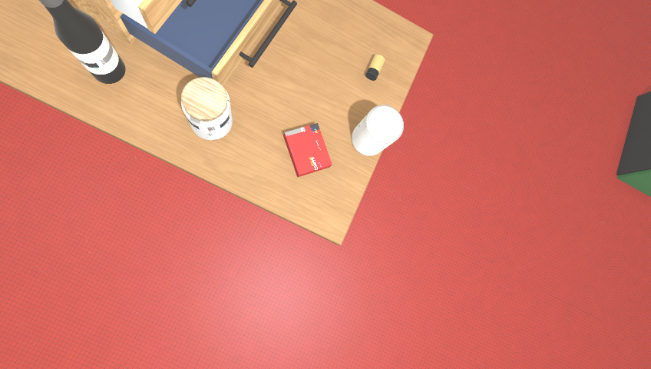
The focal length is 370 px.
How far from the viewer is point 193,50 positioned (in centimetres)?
74.7

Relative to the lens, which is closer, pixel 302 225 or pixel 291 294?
pixel 302 225

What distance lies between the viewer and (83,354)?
1.444m

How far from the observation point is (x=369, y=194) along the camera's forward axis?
1774mm

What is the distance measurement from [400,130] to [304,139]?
0.188 m

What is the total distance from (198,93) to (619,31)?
2.668 m

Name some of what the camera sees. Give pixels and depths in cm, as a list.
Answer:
- can (378, 130): 69.0 cm
- battery (375, 67): 80.4 cm
- box (307, 150): 74.4 cm
- jar (207, 108): 62.2 cm

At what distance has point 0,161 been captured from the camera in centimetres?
149.3

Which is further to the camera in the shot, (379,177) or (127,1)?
(379,177)

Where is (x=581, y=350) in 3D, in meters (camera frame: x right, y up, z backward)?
(1.273, -0.823, -1.861)

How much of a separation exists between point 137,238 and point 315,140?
3.744 feet

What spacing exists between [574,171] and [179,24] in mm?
2091

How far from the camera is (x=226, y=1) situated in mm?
777

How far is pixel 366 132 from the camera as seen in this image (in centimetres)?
70.0

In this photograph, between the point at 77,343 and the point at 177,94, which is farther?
the point at 77,343

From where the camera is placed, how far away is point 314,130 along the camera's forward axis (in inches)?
29.67

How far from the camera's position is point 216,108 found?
2.050ft

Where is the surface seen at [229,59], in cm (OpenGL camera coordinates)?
(-17.8, 23.0, -69.1)
